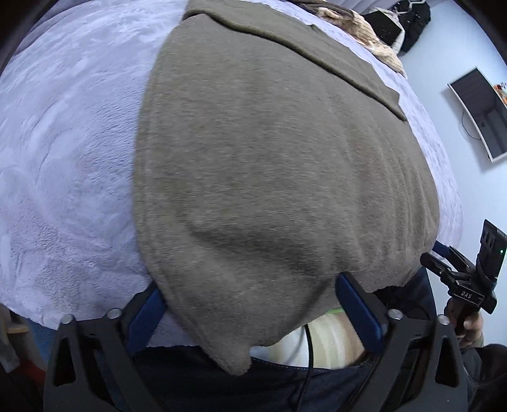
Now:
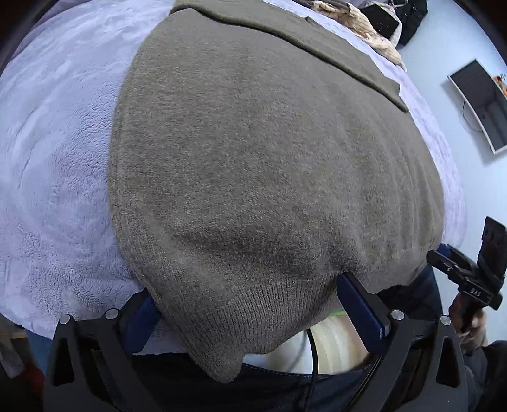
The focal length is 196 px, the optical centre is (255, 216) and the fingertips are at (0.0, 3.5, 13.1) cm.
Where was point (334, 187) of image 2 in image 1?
[336, 193]
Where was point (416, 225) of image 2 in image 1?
[410, 229]
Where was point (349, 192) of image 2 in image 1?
[348, 197]
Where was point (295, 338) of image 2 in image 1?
[295, 332]
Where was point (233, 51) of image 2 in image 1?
[246, 62]
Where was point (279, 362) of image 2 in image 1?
[278, 354]
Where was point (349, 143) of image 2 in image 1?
[349, 152]
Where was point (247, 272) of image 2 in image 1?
[259, 267]
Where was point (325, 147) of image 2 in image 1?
[329, 156]
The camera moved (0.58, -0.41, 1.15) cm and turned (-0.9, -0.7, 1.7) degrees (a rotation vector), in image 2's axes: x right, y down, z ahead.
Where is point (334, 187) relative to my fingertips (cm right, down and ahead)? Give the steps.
Match in image 1: (336, 193)
Lens distortion: small
Without the rotation = (336, 193) rotated by (0.9, 0.7, -1.7) degrees = (338, 187)
Parallax in x = 338 - 334 = 4 px, too small to triangulate
Depth by eye ~ 11.1 cm
Right of the camera ~ 4.8 cm
Down from the camera ~ -1.7 cm
From the fingertips = (right, down, depth) - fingertips = (4.8, -1.7, 11.1) - (0.0, 3.5, 13.1) = (4.8, -5.2, -2.0) cm
Between the fingers? no
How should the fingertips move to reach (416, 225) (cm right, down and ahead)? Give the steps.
Match in image 1: (410, 229)
Lens distortion: too large to triangulate
Depth by eye ~ 15.3 cm
Right of the camera ~ 16.9 cm
Down from the camera ~ 0.9 cm
From the fingertips = (right, down, depth) - fingertips = (16.9, 0.9, 15.3) - (0.0, 3.5, 13.1) = (16.9, -2.6, 2.2) cm
Between the fingers? no
